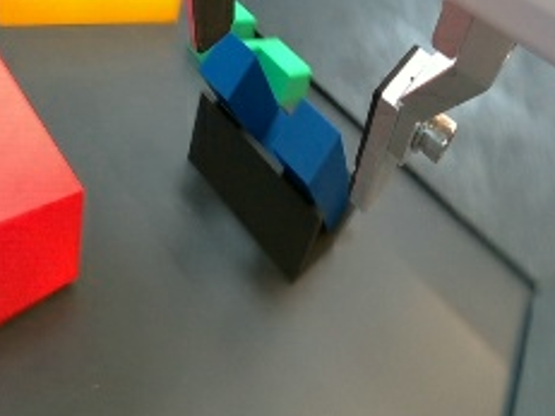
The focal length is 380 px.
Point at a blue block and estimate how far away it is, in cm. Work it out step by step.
Pixel: (234, 70)
Opposite edges: (224, 104), (260, 73)
Apparent span = √((260 − 224)² + (104 − 73)²) = 48 px
True span ≈ 3.1 cm
Depth = focal length × true span ÷ apparent span = 380 × 3.1 ÷ 48 = 24.5 cm
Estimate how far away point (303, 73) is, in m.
0.439
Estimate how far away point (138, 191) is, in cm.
27.1
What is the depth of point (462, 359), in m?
0.278
